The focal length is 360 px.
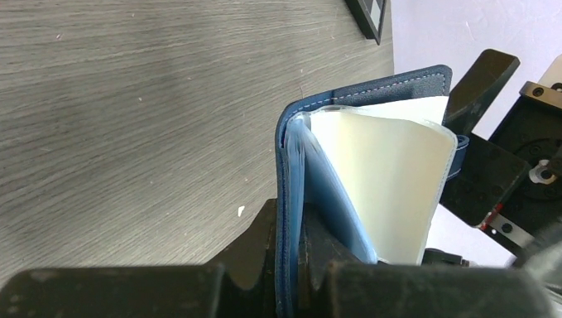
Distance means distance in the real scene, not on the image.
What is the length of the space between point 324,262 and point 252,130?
9.75 inches

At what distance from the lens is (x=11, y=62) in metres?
0.166

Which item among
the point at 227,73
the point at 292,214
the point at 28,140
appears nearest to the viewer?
the point at 292,214

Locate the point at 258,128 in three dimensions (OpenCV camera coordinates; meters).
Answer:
(-0.020, -0.028, 0.329)

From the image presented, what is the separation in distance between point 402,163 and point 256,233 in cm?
7.4

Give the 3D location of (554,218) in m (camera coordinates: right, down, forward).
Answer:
(0.153, 0.033, 0.192)

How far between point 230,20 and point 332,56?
19.9 cm

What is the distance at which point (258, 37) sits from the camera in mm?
323

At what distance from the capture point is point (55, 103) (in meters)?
0.182

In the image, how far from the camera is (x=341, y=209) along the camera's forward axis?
0.119 m

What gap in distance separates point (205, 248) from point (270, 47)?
19.0cm

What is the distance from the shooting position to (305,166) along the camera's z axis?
0.393 feet

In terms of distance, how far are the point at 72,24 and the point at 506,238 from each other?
0.269 meters

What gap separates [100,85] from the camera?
20.2cm

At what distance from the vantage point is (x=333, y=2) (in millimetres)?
449

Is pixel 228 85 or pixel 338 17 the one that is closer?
pixel 228 85

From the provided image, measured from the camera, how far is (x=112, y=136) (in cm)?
21.0

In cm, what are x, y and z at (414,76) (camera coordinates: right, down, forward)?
(5.5, -3.4, 14.5)

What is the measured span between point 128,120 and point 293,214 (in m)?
0.157

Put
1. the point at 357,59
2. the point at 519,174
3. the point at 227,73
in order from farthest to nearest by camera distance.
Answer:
the point at 357,59, the point at 227,73, the point at 519,174

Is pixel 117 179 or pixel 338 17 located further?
pixel 338 17

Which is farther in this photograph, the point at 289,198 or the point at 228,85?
the point at 228,85

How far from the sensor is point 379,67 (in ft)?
2.043
